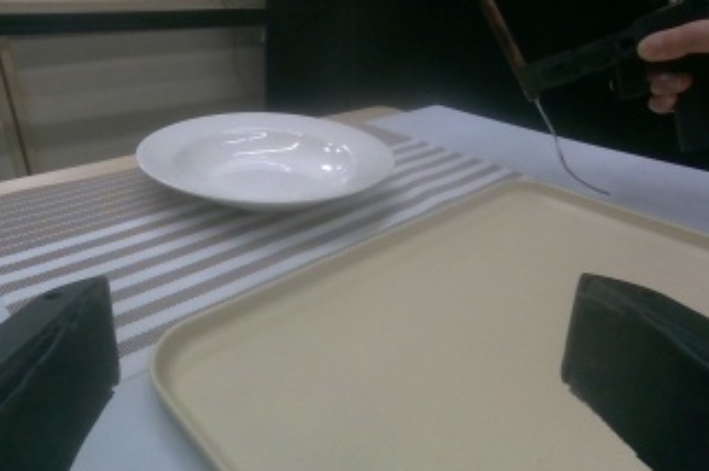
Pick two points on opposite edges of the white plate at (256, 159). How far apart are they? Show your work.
Physical size ≈ 20.2 cm
Edges: (137, 161), (393, 161)
Apparent size = 393 − 137 = 256 px
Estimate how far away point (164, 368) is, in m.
0.220
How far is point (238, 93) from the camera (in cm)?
173.6
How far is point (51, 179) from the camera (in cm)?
41.8
